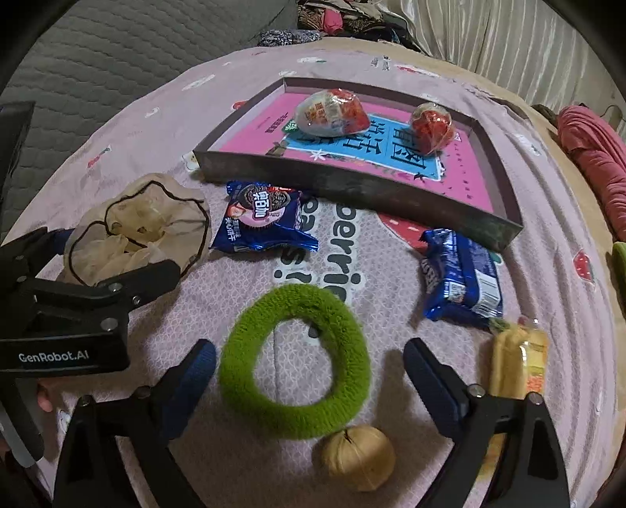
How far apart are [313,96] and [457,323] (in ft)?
0.792

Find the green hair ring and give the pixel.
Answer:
(294,366)

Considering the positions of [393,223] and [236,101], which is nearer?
[393,223]

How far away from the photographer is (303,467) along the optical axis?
0.293 ft

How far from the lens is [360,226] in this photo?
17.6 cm

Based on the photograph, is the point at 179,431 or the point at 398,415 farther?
the point at 398,415

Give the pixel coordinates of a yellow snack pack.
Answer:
[520, 361]

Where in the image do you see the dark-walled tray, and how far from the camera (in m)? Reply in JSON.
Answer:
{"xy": [352, 187], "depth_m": 0.175}

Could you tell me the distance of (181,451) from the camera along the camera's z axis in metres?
0.089

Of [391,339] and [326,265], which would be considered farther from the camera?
[326,265]

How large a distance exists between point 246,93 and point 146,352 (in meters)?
0.395

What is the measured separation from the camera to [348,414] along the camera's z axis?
0.305 feet

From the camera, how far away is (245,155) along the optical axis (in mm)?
175

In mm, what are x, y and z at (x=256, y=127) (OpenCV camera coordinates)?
(-67, -177, 247)

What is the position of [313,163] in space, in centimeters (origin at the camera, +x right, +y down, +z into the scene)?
(0.2, -8.2, 16.7)

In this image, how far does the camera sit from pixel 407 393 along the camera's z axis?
0.354ft

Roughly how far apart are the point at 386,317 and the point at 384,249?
0.168 feet

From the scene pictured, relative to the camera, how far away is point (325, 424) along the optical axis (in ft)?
0.297

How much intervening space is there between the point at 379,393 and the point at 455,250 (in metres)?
0.100

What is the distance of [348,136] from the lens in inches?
9.13

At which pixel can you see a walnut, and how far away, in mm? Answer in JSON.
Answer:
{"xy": [358, 456], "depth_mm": 78}
